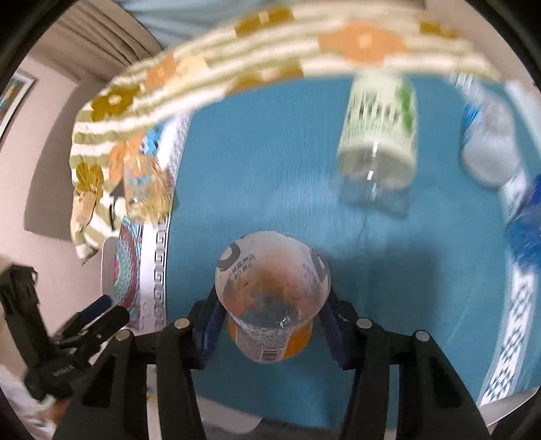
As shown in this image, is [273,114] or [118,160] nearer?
[273,114]

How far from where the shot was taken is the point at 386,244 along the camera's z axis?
0.15m

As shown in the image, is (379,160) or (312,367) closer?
(379,160)

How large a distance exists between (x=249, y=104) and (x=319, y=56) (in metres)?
0.41

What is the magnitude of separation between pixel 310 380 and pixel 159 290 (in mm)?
211

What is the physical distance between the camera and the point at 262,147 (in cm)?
21.5

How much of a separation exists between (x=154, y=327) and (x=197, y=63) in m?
0.91

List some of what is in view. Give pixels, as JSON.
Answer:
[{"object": "orange-labelled clear plastic cup", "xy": [272, 288]}]

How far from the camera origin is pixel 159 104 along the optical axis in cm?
65.8

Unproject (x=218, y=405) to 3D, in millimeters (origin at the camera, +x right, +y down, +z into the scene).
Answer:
(-63, 206, 176)

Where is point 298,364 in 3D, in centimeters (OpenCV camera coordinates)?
(2.5, 12.2, 16.3)

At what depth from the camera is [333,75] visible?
0.660 feet

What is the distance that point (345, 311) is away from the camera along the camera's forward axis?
0.09m

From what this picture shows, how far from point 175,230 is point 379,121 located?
9.59 inches

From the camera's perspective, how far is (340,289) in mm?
163

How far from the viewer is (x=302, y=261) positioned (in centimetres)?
9.8

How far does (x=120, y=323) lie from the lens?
0.13m

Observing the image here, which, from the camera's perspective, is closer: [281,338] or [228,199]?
[281,338]
